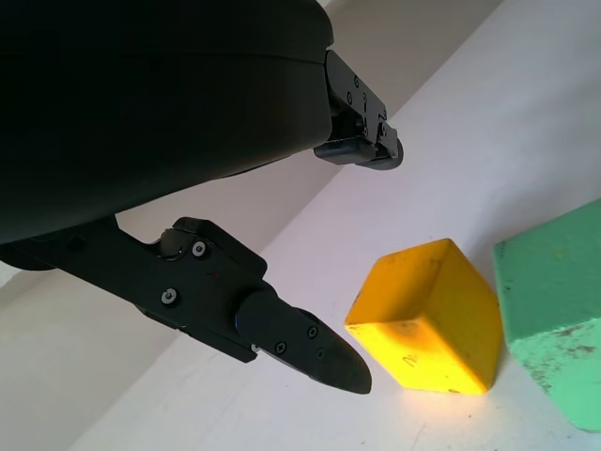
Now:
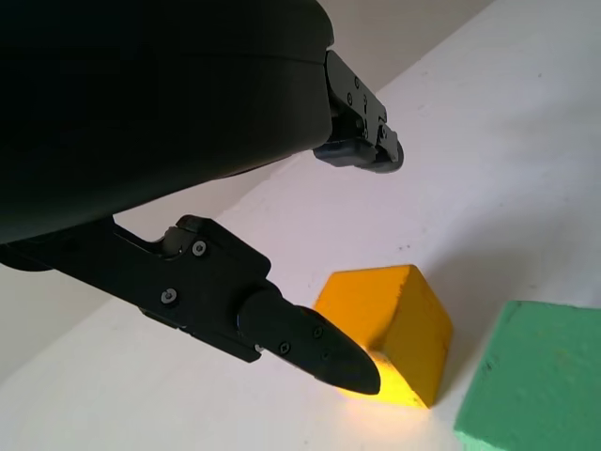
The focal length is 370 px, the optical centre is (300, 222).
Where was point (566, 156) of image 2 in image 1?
[529, 140]
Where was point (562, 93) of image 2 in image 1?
[509, 98]
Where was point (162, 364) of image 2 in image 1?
[185, 430]
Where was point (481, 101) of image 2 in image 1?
[443, 121]
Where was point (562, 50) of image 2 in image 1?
[498, 70]
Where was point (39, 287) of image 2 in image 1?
[34, 391]
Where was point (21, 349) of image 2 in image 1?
out of view
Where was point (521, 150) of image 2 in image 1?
[490, 146]
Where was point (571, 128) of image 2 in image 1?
[525, 119]
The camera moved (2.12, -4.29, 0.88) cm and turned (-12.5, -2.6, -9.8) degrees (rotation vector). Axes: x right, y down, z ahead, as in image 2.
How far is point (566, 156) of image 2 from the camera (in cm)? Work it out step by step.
Match in image 1: (529, 140)
Lens distortion: small
Corrected for the turn = (529, 140) rotated by (12.5, 2.6, 9.8) degrees = (588, 93)
Disparity in y = 93 - 156 = -63 px
Pixels from centre = 93 - 222 = -129 px
Depth = (focal length * move down - pixels from centre * move ahead) / disparity = (370 * (-4.29) - (-129) * 0.88) / (-63) = (-1587.3 - (-113.52)) / (-63) = -1473.78 / (-63) = 23.4 cm
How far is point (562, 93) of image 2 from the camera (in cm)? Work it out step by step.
Match in image 1: (509, 98)
Lens distortion: small
Corrected for the turn = (509, 98) rotated by (12.5, 2.6, 9.8) degrees = (581, 40)
Disparity in y = 40 - 93 = -53 px
Pixels from centre = 40 - 222 = -182 px
Depth = (focal length * move down - pixels from centre * move ahead) / disparity = (370 * (-4.29) - (-182) * 0.88) / (-53) = (-1587.3 - (-160.16)) / (-53) = -1427.14 / (-53) = 26.9 cm
